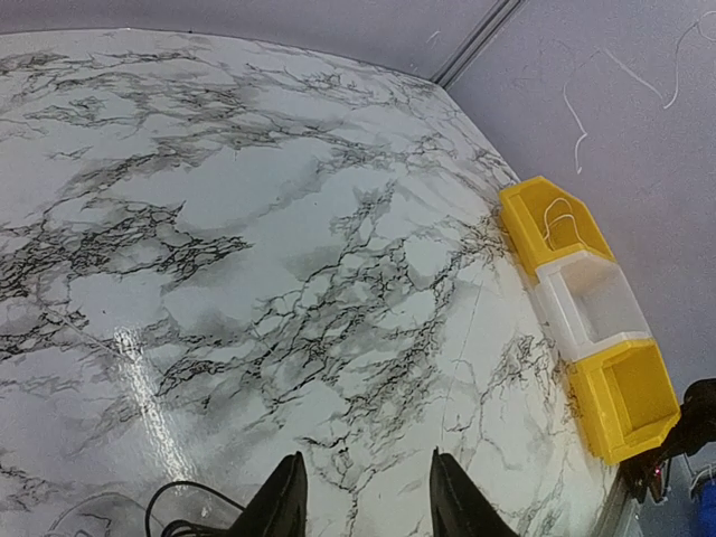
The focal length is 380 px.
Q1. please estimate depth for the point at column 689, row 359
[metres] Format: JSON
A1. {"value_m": 0.507}

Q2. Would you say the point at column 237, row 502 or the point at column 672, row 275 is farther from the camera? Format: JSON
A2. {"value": "point at column 672, row 275"}

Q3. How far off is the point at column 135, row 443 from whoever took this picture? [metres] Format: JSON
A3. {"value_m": 0.151}

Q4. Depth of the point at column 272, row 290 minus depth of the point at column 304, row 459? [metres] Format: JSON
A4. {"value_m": 0.050}

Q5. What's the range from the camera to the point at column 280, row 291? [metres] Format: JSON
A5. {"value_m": 0.247}

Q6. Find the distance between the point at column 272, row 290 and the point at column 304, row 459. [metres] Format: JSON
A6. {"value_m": 0.110}

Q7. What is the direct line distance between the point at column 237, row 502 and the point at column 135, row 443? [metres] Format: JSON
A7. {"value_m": 0.059}

